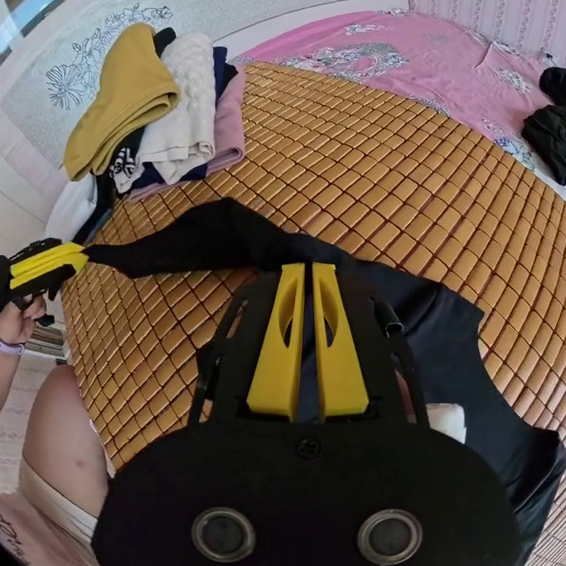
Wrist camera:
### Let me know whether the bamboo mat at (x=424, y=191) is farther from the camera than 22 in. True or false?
false

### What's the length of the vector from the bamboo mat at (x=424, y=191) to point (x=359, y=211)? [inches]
3.9

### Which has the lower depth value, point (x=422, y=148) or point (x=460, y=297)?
point (x=460, y=297)

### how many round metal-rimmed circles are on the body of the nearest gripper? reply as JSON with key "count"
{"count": 2}

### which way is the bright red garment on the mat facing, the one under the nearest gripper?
The garment under the nearest gripper is black, not bright red.

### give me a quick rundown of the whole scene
A person seems to be handling clothes on a bed with hand-held grippers, one in the foreground and another at the left edge. A garment is spread out on a tiled brown mat, with a pile of folded clothes at the upper left. Floral pink fabric and some dark bunched cloth are at the far side.

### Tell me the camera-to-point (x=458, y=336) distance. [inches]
7.8

